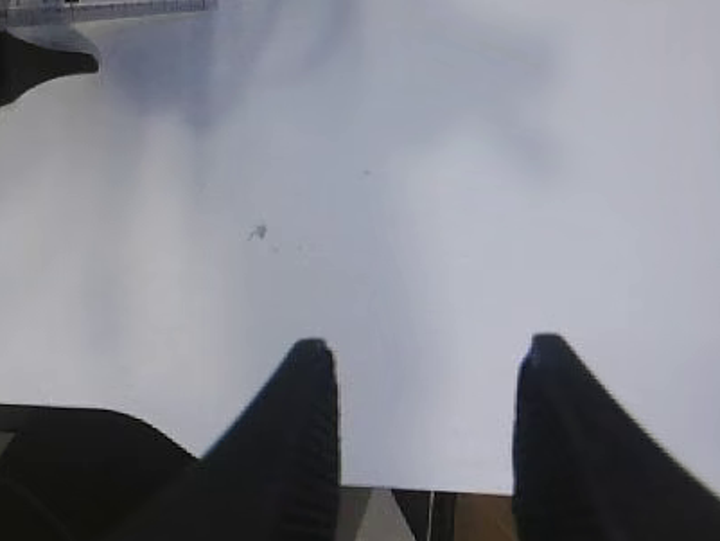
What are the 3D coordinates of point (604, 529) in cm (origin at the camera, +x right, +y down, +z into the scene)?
(2.0, 2.1, 7.5)

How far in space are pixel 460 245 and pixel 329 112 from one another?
7.3 centimetres

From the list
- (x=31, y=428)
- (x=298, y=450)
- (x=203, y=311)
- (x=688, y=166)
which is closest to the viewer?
(x=298, y=450)

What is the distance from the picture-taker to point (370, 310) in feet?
1.149

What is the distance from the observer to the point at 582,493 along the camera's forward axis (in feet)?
0.272

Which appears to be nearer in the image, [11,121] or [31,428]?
[11,121]

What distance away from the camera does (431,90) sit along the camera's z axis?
0.338 m

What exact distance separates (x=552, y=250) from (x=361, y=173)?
0.080 meters

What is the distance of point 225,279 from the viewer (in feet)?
1.167

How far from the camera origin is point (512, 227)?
340 mm

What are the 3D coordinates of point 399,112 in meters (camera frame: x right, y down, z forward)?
(0.015, -0.062, 0.341)

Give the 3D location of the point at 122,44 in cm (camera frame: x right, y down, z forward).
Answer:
(-9.4, -9.0, 35.1)

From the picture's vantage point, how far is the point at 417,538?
42.79 inches

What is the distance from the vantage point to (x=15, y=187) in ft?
1.187

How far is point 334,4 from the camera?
33.9 centimetres

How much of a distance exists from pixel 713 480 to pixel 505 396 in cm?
8.6

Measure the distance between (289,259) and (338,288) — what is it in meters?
0.022

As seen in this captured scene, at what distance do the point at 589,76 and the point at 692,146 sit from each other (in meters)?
0.048

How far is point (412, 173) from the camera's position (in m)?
0.343

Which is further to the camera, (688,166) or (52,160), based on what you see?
(52,160)

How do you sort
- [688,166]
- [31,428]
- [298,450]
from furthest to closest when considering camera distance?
[31,428] → [688,166] → [298,450]

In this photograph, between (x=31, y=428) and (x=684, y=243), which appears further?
(x=31, y=428)

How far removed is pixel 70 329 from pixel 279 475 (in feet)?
0.980
